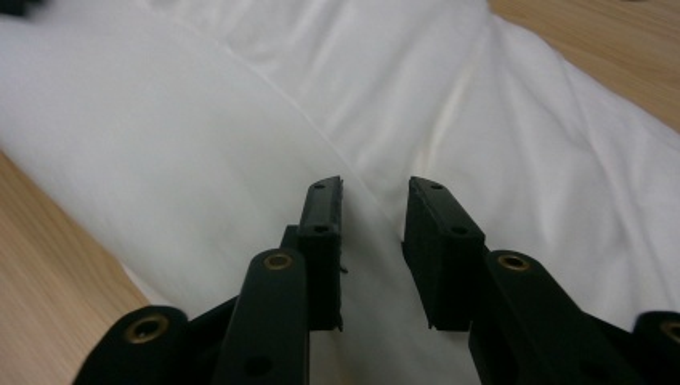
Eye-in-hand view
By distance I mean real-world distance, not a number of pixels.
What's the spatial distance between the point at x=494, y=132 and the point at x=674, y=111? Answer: about 139 millimeters
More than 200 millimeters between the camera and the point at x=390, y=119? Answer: no
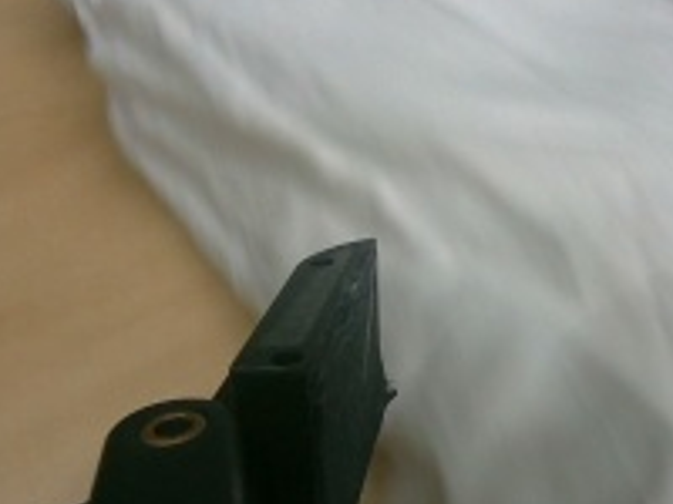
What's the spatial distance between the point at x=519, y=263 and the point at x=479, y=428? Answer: about 45 millimeters
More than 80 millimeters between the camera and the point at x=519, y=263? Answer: yes
